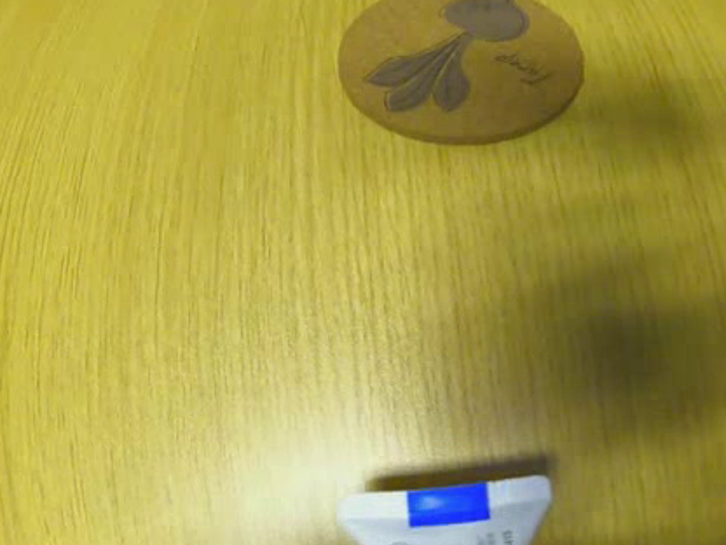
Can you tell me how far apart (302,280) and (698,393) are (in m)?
0.124

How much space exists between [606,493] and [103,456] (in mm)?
156

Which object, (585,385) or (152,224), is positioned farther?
(152,224)

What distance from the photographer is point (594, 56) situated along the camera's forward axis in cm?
17.7

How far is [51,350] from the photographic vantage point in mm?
175

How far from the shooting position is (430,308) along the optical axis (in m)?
0.157

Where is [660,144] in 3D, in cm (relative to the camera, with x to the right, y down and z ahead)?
(9.6, -5.3, 16.4)

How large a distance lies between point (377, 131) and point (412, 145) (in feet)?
0.043

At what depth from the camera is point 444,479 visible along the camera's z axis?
0.142m

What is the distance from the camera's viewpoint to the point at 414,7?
0.191 metres

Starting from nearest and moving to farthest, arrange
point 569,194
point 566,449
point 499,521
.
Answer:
point 499,521, point 566,449, point 569,194

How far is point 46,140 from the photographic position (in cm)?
20.5

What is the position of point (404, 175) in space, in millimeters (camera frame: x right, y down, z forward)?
(12, -35, 173)

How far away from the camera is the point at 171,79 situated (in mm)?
201

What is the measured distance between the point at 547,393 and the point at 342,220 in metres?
0.084

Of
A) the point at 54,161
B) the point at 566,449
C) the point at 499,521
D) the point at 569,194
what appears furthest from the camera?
the point at 54,161

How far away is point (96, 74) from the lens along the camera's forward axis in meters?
0.212

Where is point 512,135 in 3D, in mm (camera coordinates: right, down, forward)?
(46, -51, 169)

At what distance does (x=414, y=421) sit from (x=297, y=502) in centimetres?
4.3

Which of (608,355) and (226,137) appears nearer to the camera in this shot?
(608,355)

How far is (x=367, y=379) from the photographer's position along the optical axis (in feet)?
0.502

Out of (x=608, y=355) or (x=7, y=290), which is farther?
(x=7, y=290)

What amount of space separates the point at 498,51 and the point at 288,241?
10.2cm
